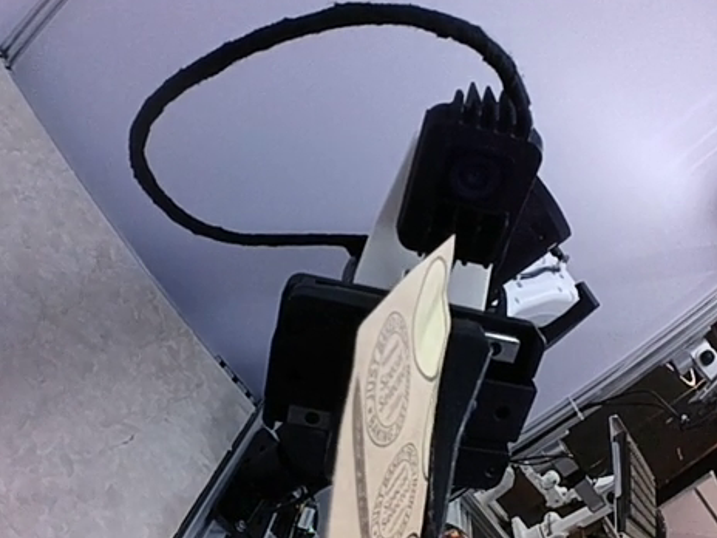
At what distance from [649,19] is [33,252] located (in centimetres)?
85.7

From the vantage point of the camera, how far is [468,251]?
17.1 centimetres

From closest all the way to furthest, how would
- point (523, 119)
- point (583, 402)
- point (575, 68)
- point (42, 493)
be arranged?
point (523, 119), point (42, 493), point (575, 68), point (583, 402)

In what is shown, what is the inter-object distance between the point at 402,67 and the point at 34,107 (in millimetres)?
605

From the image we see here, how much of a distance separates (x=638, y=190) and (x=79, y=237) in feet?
2.49

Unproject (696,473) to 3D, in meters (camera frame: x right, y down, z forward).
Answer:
(3.190, 1.889, 4.212)

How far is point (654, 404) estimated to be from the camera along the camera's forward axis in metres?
0.74

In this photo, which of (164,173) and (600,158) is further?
(164,173)

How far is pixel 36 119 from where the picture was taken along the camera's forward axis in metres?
0.70

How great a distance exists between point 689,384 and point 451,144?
0.79 metres

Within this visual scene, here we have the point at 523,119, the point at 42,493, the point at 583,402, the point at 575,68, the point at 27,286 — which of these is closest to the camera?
the point at 523,119

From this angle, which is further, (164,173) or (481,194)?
(164,173)

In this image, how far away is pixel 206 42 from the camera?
0.73 metres

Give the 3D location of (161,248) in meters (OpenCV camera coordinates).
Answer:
(-0.301, -0.034, 0.801)

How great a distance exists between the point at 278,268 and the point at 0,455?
1.587ft

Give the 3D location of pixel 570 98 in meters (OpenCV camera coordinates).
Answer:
(0.290, -0.237, 0.689)

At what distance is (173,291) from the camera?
811mm

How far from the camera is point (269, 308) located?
31.46 inches

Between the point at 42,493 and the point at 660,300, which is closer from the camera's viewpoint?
the point at 42,493

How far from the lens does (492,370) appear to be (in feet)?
0.67

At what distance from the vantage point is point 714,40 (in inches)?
25.23

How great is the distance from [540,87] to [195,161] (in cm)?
49.8

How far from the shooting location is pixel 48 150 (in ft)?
2.25
